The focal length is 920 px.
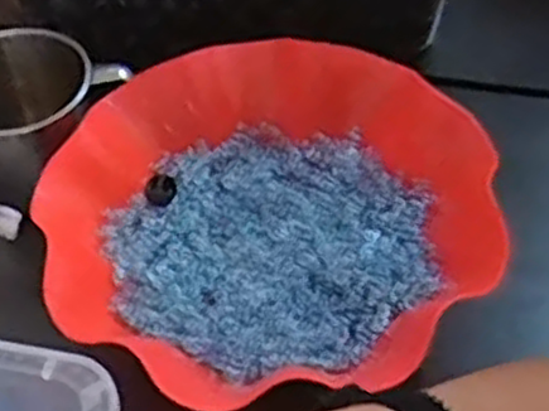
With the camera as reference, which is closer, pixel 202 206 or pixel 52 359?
pixel 52 359

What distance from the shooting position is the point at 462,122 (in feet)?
1.578

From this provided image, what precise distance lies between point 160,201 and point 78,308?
0.284 ft

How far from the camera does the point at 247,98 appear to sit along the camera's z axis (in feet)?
1.754

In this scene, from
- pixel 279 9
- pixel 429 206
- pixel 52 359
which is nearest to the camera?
pixel 52 359

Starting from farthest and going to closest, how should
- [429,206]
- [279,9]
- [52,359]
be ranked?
[279,9] > [429,206] > [52,359]

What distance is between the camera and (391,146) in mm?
509

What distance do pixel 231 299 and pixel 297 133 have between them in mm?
120

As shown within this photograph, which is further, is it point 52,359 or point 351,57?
point 351,57

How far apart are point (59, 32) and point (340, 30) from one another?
173 millimetres

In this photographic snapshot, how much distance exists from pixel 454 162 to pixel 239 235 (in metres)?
0.122

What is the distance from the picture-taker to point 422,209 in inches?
19.18

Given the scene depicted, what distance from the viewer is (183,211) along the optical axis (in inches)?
19.92

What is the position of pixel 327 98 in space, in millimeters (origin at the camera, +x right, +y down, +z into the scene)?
(30, -61, 526)

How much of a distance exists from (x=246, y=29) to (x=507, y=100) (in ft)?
0.558

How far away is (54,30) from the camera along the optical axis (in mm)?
531

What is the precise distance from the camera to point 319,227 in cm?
49.3

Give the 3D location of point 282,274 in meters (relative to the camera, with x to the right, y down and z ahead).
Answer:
(0.004, 0.036, 0.474)

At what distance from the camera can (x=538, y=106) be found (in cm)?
57.1

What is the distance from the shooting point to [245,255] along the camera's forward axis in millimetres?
487

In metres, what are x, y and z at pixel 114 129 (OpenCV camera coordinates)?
(-0.088, -0.042, 0.503)

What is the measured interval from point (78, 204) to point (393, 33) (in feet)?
0.778

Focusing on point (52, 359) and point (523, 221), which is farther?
point (523, 221)
